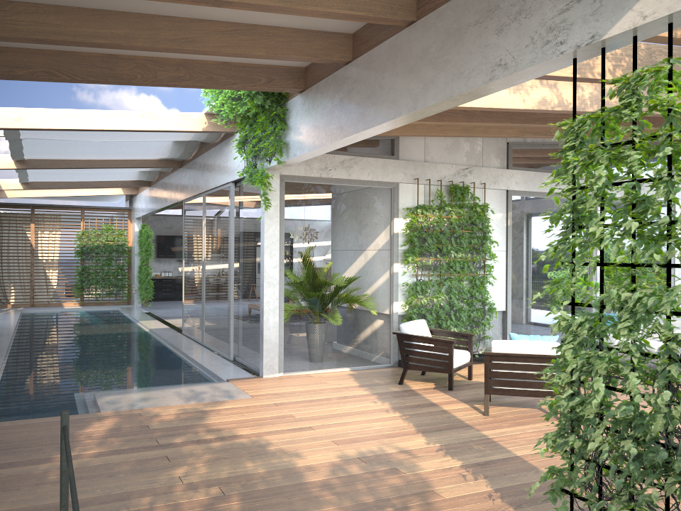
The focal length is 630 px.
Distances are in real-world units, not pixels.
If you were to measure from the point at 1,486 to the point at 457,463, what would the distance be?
324 centimetres

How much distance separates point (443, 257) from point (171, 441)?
16.8 feet

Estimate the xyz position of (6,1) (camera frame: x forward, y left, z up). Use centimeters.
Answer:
(469, 248, 188)

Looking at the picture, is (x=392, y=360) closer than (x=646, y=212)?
No

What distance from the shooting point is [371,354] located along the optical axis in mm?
8911

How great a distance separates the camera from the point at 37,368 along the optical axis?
923 cm

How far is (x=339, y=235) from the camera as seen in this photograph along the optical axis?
870 cm

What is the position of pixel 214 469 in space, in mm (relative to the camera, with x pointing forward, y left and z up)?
(4664, 931, -1582)

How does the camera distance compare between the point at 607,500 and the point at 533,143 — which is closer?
the point at 607,500

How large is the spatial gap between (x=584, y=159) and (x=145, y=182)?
49.5 feet

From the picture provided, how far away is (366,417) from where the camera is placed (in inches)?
243

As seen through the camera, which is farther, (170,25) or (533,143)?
(533,143)

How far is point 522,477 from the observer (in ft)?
14.8

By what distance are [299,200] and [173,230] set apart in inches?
599

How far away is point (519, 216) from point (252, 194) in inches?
168

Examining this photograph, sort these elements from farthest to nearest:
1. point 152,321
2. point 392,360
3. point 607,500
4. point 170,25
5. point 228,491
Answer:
point 152,321
point 392,360
point 170,25
point 228,491
point 607,500

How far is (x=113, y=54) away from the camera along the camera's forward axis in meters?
6.13

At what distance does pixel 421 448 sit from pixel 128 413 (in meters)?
3.00

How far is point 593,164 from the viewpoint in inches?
128

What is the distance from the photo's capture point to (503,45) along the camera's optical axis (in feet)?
12.9

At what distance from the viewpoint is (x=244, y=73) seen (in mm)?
6680

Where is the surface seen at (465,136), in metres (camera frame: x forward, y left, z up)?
(9.04, -1.80, 1.71)

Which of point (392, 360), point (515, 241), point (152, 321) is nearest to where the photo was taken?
point (392, 360)
